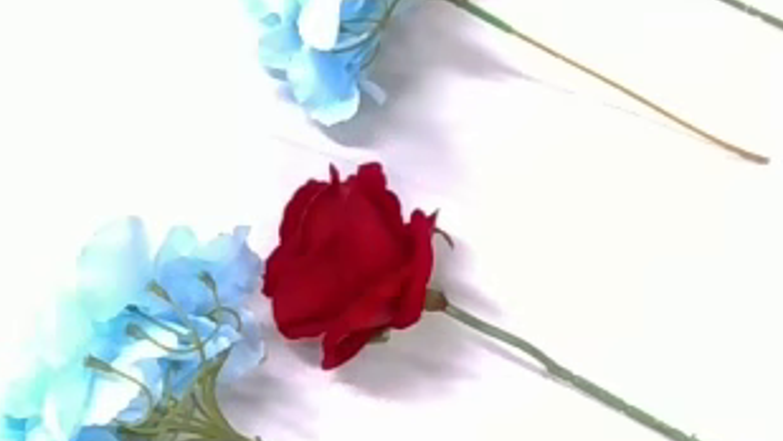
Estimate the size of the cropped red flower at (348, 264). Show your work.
Actual span ≈ 7.7 cm
Edges: (284, 335), (400, 208)
Span in pixels = sqrt((400 - 284)^2 + (335 - 208)^2) = 172 px
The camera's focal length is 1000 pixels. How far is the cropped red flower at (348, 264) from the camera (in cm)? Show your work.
Depth = focal length * actual span / span in pixels = 1000 * 7.7 / 172 = 44.8 cm
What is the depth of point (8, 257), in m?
0.460
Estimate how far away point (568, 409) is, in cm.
48.3
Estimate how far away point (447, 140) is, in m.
0.535
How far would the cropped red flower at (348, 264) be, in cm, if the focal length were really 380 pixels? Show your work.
Depth = focal length * actual span / span in pixels = 380 * 7.7 / 172 = 17.0 cm
